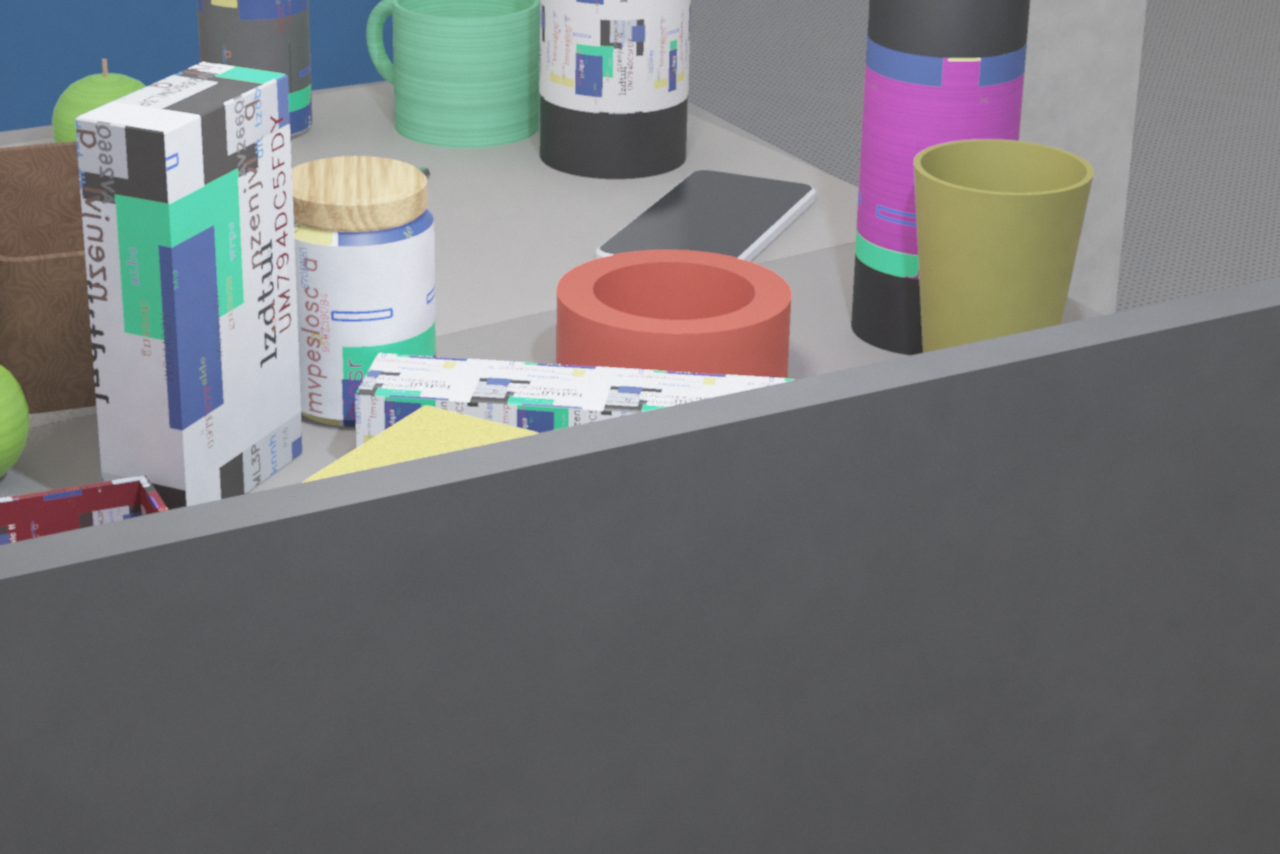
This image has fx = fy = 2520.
* **sensor-to-cup at pixel (996, 237) distance (metres):** 1.12
* **d_depth(the phone at pixel (714, 216), the surface at (73, 488)) (metres):** 0.37
* **viewer distance to the jar at pixel (359, 275) (metres):** 1.11
* **less depth (the surface at (477, 181) vs the surface at (229, 448)):** surface at (229, 448)
* **the surface at (861, 297) camera range (metres):** 1.25
* **nearest to cam (the surface at (472, 83)|the surface at (440, 343)):** surface at (440, 343)
* **depth to the surface at (645, 65) (metres):** 1.45
